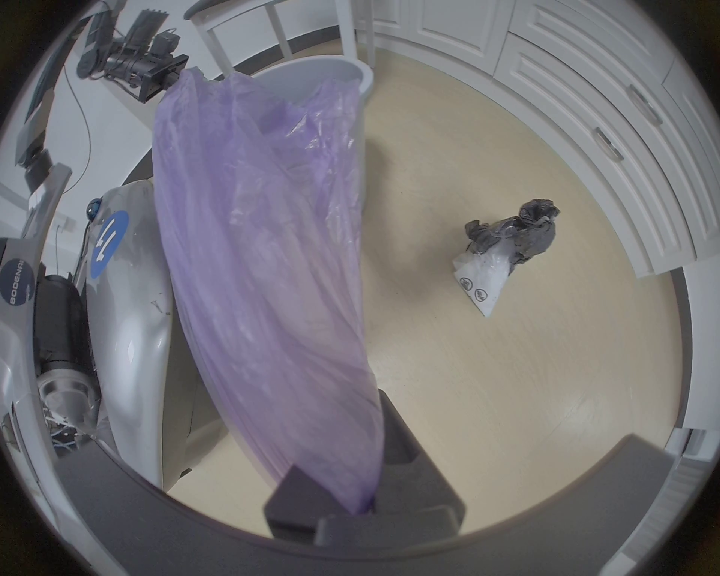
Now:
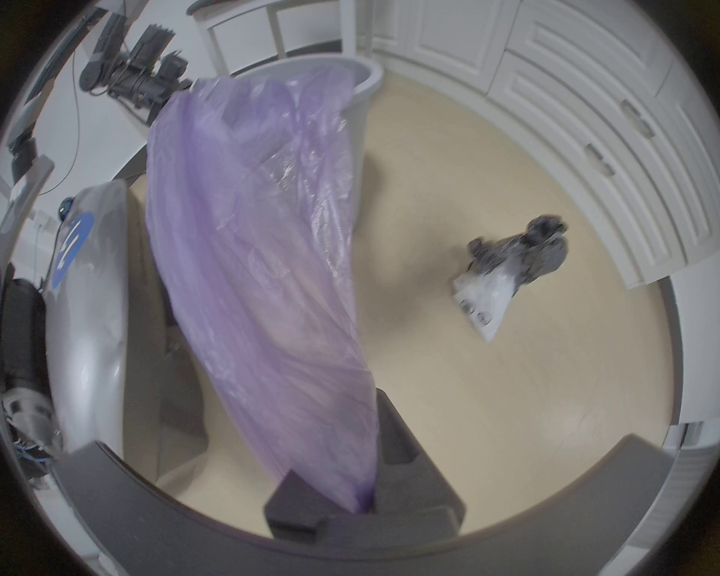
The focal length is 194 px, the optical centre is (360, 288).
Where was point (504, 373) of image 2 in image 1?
[501, 348]
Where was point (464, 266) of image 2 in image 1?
[463, 246]
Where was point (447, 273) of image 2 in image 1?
[448, 252]
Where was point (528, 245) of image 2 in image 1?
[520, 227]
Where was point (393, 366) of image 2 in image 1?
[397, 337]
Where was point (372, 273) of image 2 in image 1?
[378, 254]
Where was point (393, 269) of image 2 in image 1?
[397, 249]
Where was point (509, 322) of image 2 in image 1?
[507, 300]
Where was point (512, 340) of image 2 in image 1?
[510, 317]
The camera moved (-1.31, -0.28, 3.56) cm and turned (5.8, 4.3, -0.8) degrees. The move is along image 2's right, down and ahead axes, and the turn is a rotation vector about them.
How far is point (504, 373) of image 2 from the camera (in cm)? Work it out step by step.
Same point in image 1: (501, 348)
Lens distortion: too large to triangulate
Depth ≈ 27.1 cm
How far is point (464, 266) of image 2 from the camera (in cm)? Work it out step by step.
Same point in image 1: (463, 246)
Lens distortion: too large to triangulate
Depth ≈ 32.1 cm
